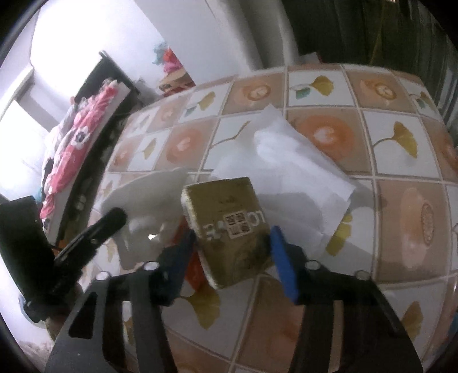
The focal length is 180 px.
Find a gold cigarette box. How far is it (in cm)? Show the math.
Location: (226, 227)
Edges: (212, 180), (247, 279)
Apparent size = √((247 - 212)² + (279 - 180)²) = 105 px
Real size ≈ 6.8 cm
Distance = focal length · real size / apparent size = 180 · 6.8 / 105 = 11.7 cm
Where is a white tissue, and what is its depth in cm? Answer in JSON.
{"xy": [289, 161], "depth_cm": 14.8}
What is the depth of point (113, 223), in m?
0.119
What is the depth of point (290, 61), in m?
0.518
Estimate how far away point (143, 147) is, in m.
0.270
